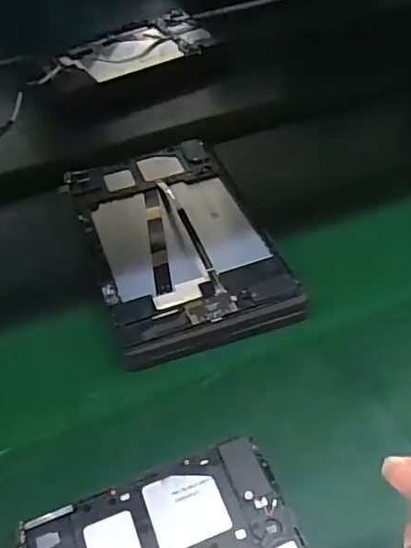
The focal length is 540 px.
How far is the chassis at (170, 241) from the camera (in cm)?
49.2
